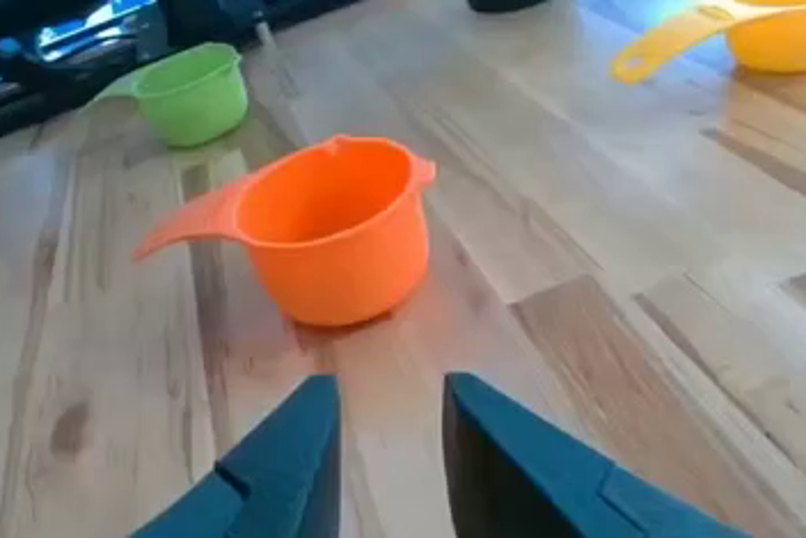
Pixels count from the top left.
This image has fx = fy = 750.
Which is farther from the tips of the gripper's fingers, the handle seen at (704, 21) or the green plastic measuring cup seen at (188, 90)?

green plastic measuring cup

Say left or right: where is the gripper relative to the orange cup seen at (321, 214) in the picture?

right

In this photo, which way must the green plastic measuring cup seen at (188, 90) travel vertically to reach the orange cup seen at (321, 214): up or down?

down

